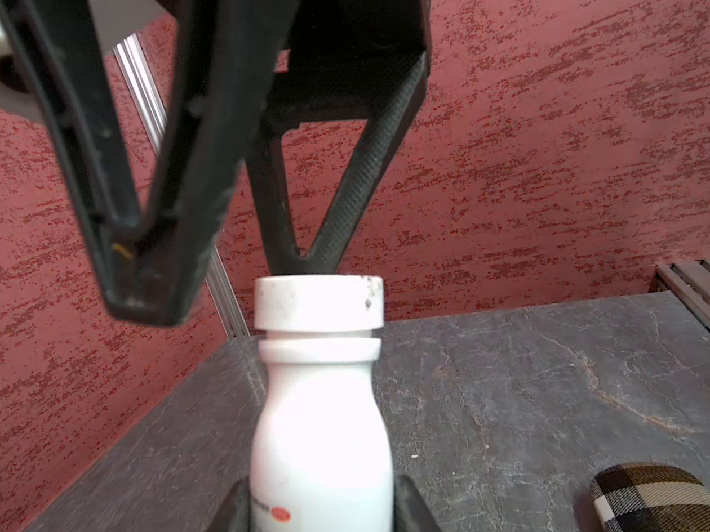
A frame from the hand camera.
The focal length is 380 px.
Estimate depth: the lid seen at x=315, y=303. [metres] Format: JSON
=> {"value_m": 0.080}
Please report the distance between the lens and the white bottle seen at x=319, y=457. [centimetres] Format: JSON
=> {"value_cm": 7.6}
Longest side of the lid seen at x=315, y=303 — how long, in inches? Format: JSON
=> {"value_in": 1.1}
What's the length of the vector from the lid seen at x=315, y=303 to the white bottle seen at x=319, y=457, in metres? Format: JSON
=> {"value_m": 0.029}
